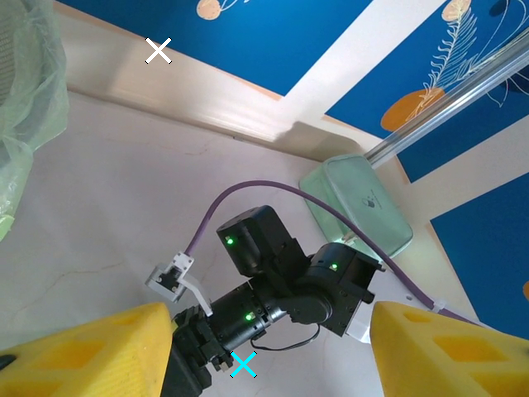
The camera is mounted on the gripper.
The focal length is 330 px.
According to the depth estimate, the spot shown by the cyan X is 465 millimeters from the camera.
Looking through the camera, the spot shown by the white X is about 519 millimeters away.
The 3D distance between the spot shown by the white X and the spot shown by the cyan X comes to 500 millimeters.
